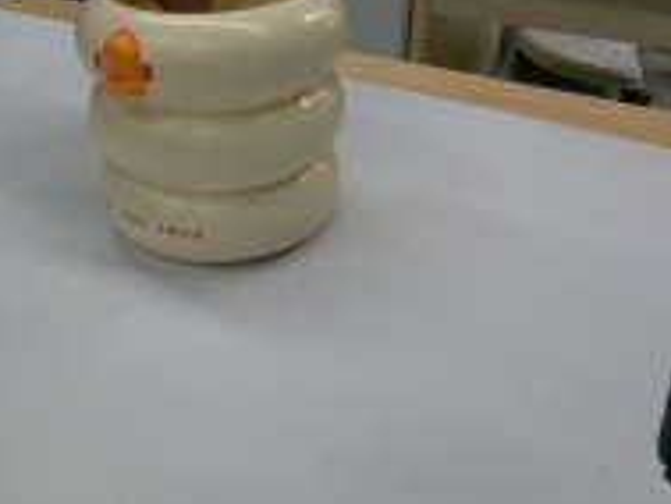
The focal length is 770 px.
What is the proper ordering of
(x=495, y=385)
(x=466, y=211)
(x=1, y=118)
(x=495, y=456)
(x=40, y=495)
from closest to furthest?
(x=40, y=495)
(x=495, y=456)
(x=495, y=385)
(x=466, y=211)
(x=1, y=118)

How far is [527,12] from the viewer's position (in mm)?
1466

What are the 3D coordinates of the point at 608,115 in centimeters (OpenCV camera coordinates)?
(15.7, -7.9, 47.3)

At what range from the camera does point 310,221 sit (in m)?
0.310

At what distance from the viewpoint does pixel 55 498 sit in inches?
8.24

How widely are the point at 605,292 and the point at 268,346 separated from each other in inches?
5.06

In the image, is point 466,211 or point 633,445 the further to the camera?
point 466,211

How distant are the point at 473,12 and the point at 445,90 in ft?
3.565

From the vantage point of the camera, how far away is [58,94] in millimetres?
447

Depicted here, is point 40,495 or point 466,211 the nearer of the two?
point 40,495

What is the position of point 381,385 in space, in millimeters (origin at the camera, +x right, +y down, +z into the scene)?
(14, 44, 255)

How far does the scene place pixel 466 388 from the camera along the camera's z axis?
0.842 ft

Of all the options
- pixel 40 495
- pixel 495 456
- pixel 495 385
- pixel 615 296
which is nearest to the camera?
pixel 40 495

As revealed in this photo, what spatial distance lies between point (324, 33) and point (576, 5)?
1.271 meters

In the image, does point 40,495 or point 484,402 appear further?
point 484,402

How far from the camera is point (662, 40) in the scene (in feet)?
4.562

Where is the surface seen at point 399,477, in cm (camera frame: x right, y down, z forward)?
(1.8, 6.5, 22.5)

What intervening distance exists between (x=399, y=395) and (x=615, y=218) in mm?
150

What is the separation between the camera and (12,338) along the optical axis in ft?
0.864

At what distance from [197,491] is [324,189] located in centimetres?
13.9

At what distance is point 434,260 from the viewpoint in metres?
0.316

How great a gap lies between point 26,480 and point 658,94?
1.994 metres

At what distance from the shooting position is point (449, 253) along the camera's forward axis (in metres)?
0.321
